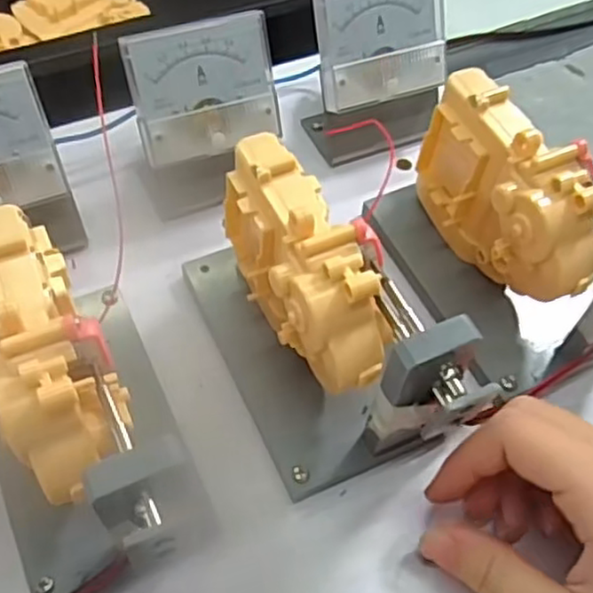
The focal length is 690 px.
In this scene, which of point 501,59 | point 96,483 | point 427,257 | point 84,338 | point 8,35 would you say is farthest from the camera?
point 501,59

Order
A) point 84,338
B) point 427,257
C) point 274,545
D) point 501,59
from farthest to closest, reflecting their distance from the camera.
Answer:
point 501,59 → point 427,257 → point 274,545 → point 84,338

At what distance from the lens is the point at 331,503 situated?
10.54 inches

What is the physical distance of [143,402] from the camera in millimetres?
282

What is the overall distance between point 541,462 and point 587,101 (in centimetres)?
37.7

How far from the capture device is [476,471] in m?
0.237

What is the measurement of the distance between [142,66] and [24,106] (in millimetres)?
53

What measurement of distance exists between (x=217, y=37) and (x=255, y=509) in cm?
20.5

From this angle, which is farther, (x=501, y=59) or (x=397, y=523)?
(x=501, y=59)

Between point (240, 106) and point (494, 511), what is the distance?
0.209 m

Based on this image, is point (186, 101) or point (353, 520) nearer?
point (353, 520)

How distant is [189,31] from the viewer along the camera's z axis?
1.014 ft

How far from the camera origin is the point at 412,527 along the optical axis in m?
0.263

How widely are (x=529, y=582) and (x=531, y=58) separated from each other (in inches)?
17.03

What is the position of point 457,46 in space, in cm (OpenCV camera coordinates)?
(12.5, -19.3, 55.1)

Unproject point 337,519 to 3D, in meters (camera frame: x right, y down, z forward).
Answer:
(0.016, 0.087, 0.264)

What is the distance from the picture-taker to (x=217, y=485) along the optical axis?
0.877ft

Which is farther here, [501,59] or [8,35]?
[501,59]

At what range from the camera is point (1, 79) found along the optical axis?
0.930ft

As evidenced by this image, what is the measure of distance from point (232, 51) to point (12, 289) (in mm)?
159

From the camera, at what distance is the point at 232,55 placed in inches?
12.53

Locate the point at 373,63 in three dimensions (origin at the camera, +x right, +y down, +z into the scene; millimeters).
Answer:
(37, -114, 348)

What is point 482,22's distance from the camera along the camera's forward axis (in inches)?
22.48
